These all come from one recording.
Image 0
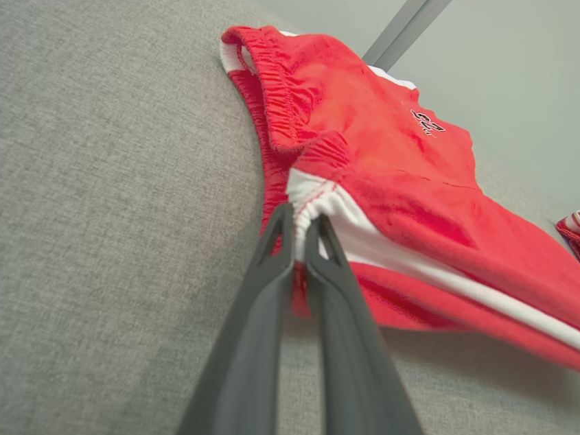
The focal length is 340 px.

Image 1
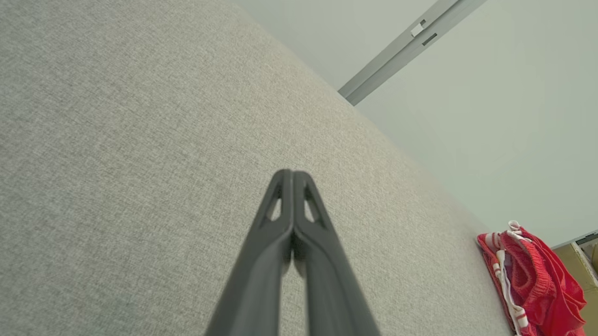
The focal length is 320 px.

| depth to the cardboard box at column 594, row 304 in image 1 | 1.012 meters |
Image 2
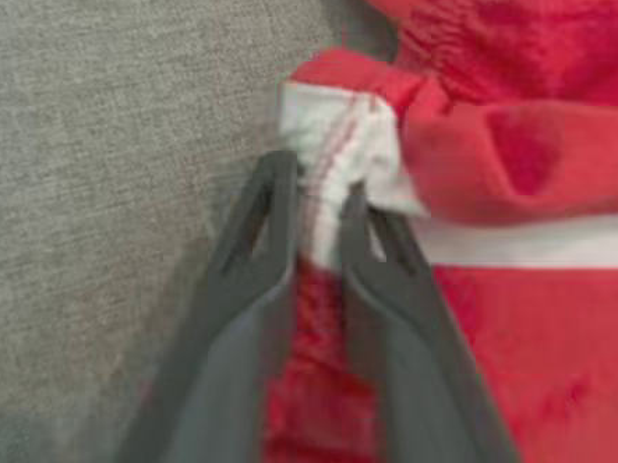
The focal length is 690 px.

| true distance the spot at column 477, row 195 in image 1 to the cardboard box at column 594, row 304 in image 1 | 0.539 meters |
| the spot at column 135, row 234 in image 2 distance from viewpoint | 0.123 meters |
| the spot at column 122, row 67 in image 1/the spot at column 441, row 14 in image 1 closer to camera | the spot at column 122, row 67 in image 1 |
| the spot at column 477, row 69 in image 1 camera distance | 0.719 meters |
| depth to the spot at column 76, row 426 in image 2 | 0.115 meters |
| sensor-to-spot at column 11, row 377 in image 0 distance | 0.087 meters |
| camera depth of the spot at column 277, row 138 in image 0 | 0.165 meters |
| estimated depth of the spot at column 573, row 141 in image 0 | 0.762 meters |
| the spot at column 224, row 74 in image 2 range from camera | 0.136 meters |
